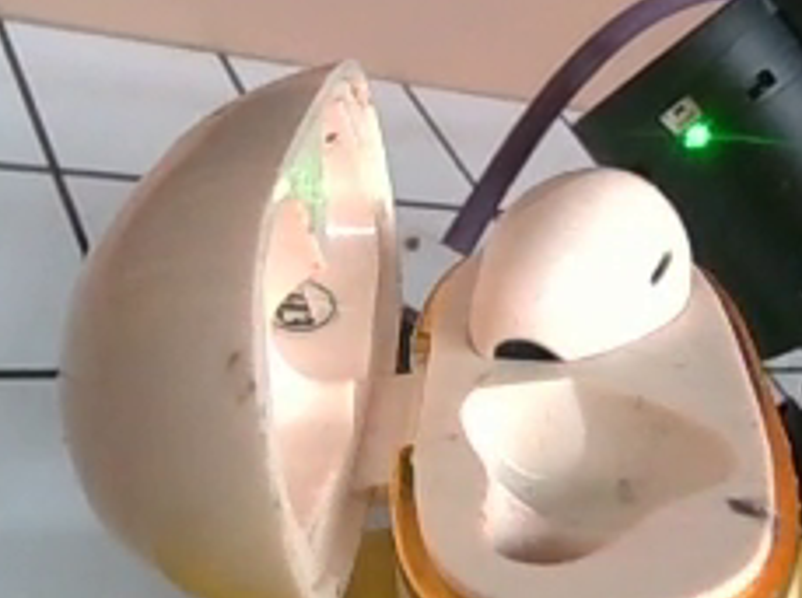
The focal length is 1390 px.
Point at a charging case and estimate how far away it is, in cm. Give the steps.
Position in the image: (590, 501)
Opposite edges: (74, 298), (774, 419)
Apparent span = √((774 - 74)² + (419 - 298)²) = 710 px
True span ≈ 4.0 cm
Distance from the camera = focal length × true span / apparent span = 1390 × 4.0 / 710 = 7.8 cm
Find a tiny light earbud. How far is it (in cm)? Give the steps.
Position in the image: (583, 271)
Opposite edges: (478, 265), (688, 265)
Apparent span = 688 - 478 = 210 px
True span ≈ 1.4 cm
Distance from the camera = focal length × true span / apparent span = 1390 × 1.4 / 210 = 9.3 cm
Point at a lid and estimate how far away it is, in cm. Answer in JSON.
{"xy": [232, 333], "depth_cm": 6.9}
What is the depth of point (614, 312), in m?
0.092
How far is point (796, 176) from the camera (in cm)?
24.6
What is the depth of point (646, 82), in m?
0.256
